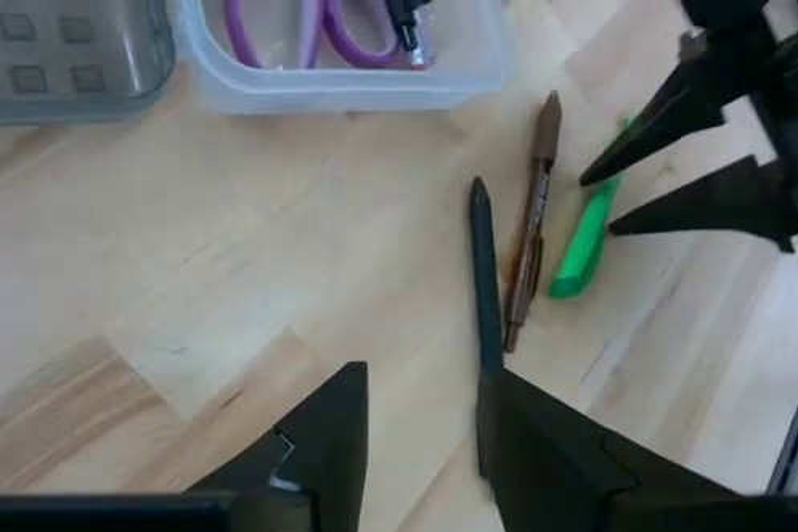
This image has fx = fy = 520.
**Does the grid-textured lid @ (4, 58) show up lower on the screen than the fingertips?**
No.

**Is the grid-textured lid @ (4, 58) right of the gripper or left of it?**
Left for the grid-textured lid @ (4, 58).

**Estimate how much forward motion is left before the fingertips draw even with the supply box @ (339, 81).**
The supply box @ (339, 81) is 9.2 cm ahead.

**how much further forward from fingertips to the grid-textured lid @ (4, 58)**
About 8.0 cm along the axis.

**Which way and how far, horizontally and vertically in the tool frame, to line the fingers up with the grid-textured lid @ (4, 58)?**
Shift 12.8 cm left and 7.0 cm up.

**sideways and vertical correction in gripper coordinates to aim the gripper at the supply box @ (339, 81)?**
It's 2.3 cm left and 6.4 cm up in the gripper's frame.

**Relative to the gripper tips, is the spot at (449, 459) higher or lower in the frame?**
The spot at (449, 459) is lower in the frame.

